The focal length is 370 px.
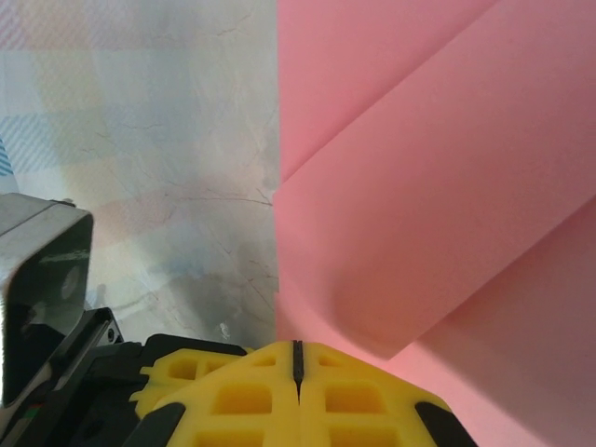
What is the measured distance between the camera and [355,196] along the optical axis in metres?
0.094

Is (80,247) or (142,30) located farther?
(142,30)

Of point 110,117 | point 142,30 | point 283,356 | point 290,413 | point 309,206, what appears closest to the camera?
point 290,413

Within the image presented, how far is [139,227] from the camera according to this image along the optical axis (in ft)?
0.709

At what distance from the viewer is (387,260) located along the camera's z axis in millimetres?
93

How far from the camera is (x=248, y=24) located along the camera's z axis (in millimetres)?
101

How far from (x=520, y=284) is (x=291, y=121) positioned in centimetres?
6.8

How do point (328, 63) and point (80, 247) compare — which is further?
point (80, 247)

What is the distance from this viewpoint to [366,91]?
8.2 cm

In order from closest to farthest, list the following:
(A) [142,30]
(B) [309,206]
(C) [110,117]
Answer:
(B) [309,206], (A) [142,30], (C) [110,117]

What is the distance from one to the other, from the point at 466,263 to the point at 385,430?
39 millimetres

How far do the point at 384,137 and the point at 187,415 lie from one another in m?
0.068

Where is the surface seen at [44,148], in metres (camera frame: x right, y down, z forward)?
(-0.226, -0.069, 0.329)

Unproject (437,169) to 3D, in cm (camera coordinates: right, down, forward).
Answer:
(3.0, -1.1, 7.6)

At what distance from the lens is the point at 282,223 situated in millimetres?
119

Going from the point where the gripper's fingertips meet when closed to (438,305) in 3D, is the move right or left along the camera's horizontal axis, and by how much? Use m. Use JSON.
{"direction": "right", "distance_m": 0.033}

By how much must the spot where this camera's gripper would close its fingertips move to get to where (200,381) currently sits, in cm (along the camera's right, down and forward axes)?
(-2.0, -0.4, -2.1)

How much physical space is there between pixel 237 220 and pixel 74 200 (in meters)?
0.243

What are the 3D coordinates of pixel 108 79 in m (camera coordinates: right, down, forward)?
(-0.092, -0.072, 0.180)

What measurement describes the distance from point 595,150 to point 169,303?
213 millimetres

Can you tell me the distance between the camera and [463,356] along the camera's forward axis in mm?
86

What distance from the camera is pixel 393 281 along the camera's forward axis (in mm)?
93

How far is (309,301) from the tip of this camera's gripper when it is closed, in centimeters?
3.0

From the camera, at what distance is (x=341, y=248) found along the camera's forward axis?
4.05 inches

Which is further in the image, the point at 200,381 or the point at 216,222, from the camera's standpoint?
the point at 216,222

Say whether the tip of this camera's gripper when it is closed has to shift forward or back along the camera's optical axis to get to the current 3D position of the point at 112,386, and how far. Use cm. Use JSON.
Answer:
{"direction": "forward", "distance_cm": 3.2}

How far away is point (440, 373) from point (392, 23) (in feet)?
0.273
